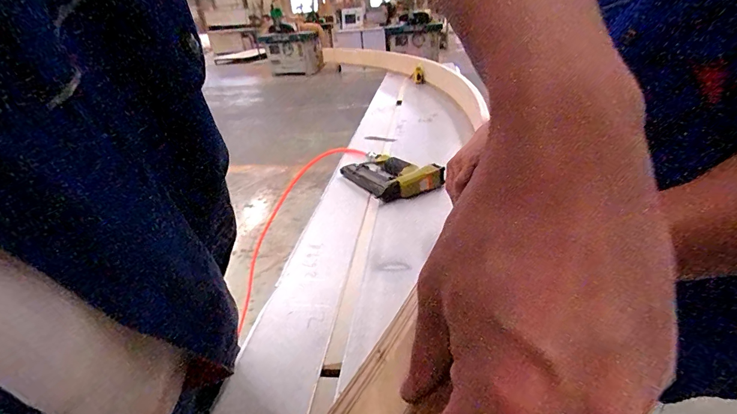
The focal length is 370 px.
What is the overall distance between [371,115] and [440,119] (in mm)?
362

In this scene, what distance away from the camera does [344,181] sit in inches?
30.73

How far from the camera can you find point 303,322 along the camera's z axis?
455mm

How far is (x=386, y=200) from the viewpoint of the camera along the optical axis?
2.288 ft

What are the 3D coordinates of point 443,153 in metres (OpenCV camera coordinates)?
(0.211, -0.149, 1.046)

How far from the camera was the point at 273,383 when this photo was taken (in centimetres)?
38.2

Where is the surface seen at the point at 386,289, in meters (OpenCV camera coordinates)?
(0.023, 0.109, 0.494)

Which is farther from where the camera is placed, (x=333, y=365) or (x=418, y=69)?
(x=418, y=69)

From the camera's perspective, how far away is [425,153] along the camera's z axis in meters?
1.11

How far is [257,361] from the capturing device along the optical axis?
1.329 feet

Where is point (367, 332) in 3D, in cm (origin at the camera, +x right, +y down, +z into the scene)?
(-0.1, 14.5, 43.2)

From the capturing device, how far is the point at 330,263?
558mm

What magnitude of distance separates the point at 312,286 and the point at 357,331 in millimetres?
107

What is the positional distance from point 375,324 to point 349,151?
1.857 feet

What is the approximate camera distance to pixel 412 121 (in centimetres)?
123.6

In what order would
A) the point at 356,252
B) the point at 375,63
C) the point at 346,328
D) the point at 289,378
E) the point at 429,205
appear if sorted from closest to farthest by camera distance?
the point at 289,378
the point at 346,328
the point at 356,252
the point at 429,205
the point at 375,63

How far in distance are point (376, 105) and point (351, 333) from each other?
112.9 cm

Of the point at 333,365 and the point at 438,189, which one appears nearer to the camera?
the point at 333,365

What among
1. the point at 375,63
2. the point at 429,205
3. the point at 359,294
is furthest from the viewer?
the point at 375,63

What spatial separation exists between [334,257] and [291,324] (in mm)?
139

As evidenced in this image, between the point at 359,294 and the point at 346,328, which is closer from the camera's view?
the point at 346,328

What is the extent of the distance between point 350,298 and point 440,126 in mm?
750

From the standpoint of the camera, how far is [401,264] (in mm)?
537
